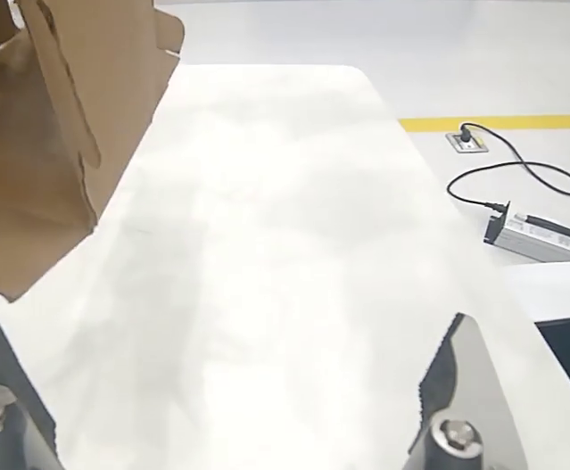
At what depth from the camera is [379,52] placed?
2.265 metres

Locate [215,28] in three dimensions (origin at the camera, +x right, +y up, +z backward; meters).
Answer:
(-0.373, 1.089, -2.388)

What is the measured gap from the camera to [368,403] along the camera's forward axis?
27.1cm

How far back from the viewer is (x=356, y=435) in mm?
255

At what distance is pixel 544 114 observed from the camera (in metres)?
1.900

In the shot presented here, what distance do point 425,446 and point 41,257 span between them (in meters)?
0.112

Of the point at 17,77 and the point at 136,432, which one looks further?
the point at 136,432

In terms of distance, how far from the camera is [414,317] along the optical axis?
1.085 feet

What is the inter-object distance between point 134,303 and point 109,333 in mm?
31

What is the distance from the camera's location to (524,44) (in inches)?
96.26

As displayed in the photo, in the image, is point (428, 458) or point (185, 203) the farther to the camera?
point (185, 203)

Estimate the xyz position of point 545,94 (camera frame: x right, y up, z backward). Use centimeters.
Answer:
(111.9, 59.8, -203.3)

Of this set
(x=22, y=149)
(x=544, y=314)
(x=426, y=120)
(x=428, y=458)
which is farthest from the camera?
(x=426, y=120)

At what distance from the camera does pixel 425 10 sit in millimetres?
2736

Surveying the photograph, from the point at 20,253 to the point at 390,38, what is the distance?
8.414ft

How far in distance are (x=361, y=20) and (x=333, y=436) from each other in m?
2.677

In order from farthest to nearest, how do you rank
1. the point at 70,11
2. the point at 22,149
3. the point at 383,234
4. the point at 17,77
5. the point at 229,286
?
the point at 383,234 → the point at 229,286 → the point at 17,77 → the point at 22,149 → the point at 70,11

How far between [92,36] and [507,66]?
247.4 centimetres

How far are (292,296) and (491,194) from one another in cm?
134.0

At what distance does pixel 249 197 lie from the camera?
1.367 feet

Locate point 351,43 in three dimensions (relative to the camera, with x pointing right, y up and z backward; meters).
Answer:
(0.322, 0.949, -2.316)

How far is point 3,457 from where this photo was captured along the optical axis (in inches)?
2.35

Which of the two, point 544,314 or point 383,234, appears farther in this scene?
point 544,314
